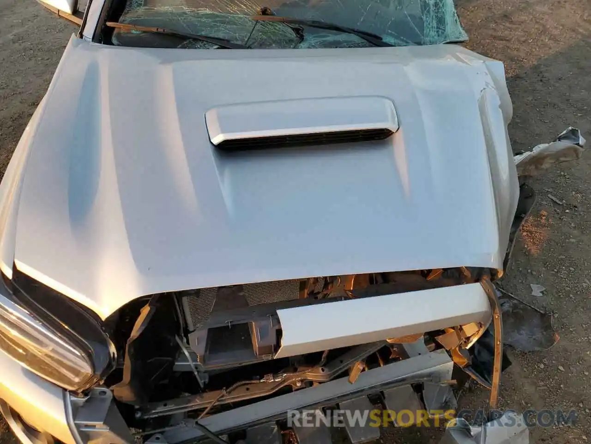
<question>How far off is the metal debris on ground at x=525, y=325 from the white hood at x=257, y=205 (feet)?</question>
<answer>4.2 ft</answer>
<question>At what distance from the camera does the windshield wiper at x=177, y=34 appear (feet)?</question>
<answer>7.9 ft</answer>
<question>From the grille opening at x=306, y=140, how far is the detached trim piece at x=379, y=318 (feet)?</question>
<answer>1.9 ft</answer>
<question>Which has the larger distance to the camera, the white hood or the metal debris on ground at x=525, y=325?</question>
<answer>The metal debris on ground</answer>
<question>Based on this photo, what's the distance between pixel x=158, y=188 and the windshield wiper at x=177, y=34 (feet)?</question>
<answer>2.6 ft</answer>
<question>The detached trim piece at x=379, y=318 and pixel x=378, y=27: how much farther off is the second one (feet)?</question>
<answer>2.4 ft</answer>
